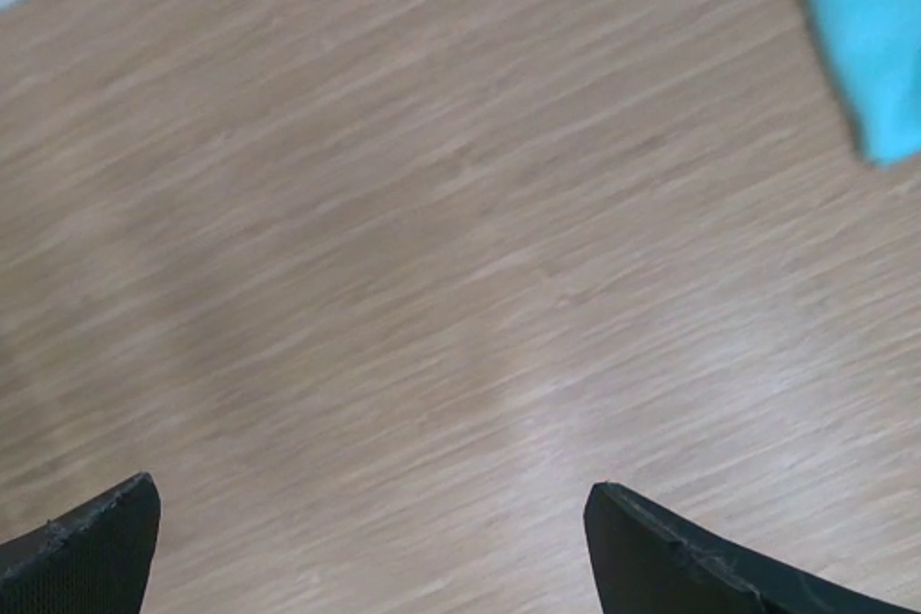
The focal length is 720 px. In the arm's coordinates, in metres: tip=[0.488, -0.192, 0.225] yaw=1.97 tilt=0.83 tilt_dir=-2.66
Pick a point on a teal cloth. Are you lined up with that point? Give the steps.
Teal cloth: at (894, 22)
Spot straight below the gripper: (418, 420)
Offset right in the picture ~ 0.209 m
Offset up in the picture ~ 0.177 m
Picture right, in the arm's axes = (cos(yaw), sin(yaw)) = (cos(1.97), sin(1.97)) = (-0.389, 0.921)
Picture up, in the arm's axes = (-sin(yaw), cos(yaw)) = (-0.921, -0.389)
Move = offset right * picture right + offset up * picture up = 0.209 * (-0.389, 0.921) + 0.177 * (-0.921, -0.389) = (-0.244, 0.124) m
Goal = tip + move = (0.488, -0.192) + (-0.244, 0.124) = (0.244, -0.068) m
Length of the move = sqrt((-0.244)**2 + 0.124**2) = 0.274 m
Lined up (within 0.02 m)? 0.274 >= 0.02, so no
